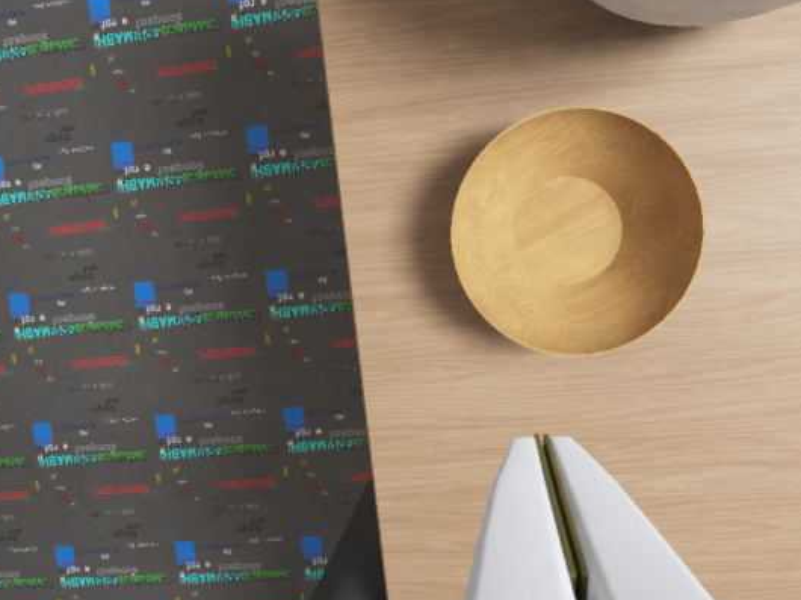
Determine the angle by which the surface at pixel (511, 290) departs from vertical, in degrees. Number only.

42

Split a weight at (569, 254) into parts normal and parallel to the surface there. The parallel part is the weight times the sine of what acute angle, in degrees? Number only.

0

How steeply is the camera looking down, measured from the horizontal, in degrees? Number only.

76

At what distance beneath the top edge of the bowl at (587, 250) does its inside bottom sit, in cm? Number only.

5

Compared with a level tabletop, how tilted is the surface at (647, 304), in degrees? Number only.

55

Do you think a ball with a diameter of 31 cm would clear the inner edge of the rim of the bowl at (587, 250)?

Nope

